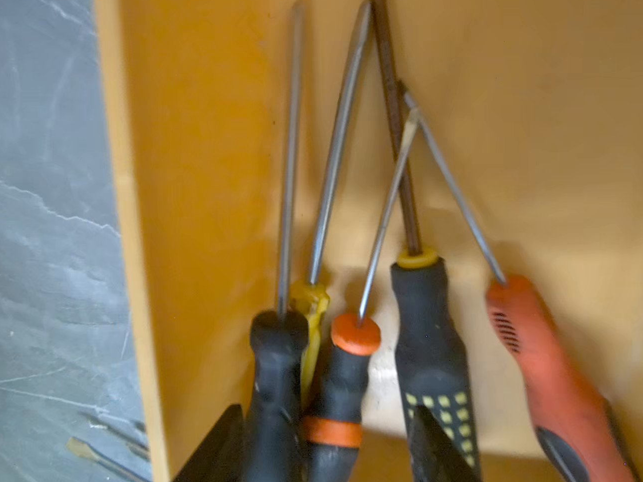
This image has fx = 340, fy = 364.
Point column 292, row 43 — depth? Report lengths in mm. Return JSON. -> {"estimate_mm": 114}
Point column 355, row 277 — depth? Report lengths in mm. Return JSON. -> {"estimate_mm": 137}
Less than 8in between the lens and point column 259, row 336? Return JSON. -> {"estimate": true}
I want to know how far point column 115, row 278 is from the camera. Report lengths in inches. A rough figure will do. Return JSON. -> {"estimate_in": 7}
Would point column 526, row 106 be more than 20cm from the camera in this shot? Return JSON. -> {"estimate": false}
